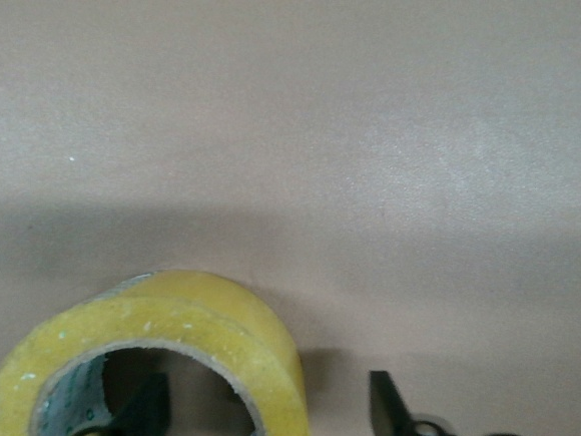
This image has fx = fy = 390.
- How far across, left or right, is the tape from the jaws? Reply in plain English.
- I need to move sideways to line up with the tape, and the move is 72 mm to the left.
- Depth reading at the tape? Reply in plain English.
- Looking through the camera, the tape is about 126 mm away.
